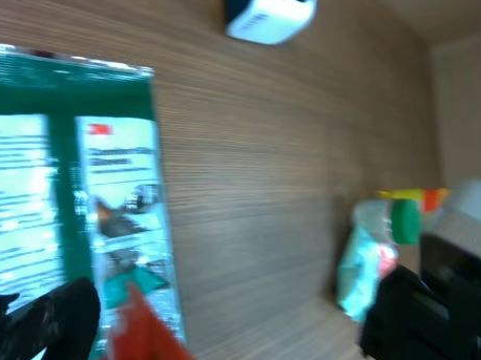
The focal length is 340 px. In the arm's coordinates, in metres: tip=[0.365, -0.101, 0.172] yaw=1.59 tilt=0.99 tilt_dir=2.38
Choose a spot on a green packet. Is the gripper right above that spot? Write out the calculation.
Green packet: at (55, 214)
Going straight down, the gripper lands at: (71, 258)
Offset right in the image ≈ -0.011 m
Offset up in the image ≈ 0.026 m
Image right, in the arm's axes = (cos(yaw), sin(yaw)) = (cos(1.59), sin(1.59)) = (-0.019, 1.000)
Image up, in the arm's axes = (-sin(yaw), cos(yaw)) = (-1.000, -0.019)
Move = offset right × image right + offset up × image up = -0.011 × (-0.019, 1.000) + 0.026 × (-1.000, -0.019) = (-0.026, -0.011) m
New position = tip + move = (0.365, -0.101) + (-0.026, -0.011) = (0.339, -0.112) m
Length of the move = √((-0.026)² + (-0.011)²) = 0.028 m
Lined up (within 0.02 m)? 0.028 ≥ 0.02, so no
